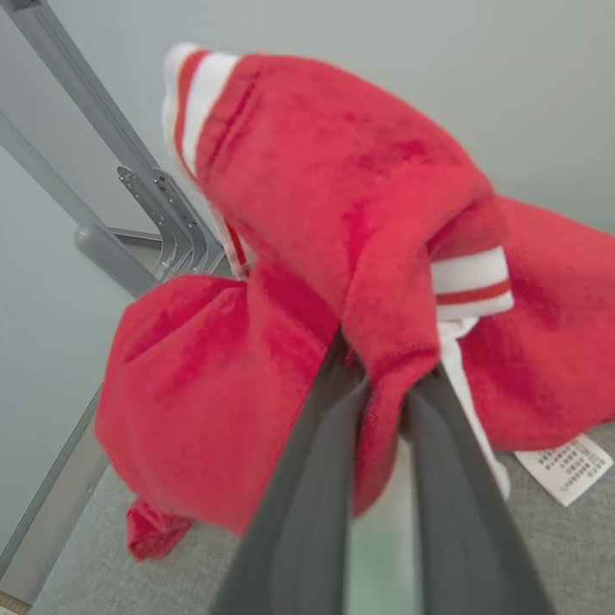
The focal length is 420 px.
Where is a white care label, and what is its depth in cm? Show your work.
Position in the image: (564, 468)
Edges: (538, 484), (586, 436)
Size in pixels = sqrt((586 - 538)**2 + (484 - 436)**2) = 68 px
True size ~ 2.6 cm
Depth = focal length * true size / size in pixels = 420 * 2.6 / 68 = 16.1 cm
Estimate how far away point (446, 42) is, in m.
0.387
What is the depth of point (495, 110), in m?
0.423
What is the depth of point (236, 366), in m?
0.151
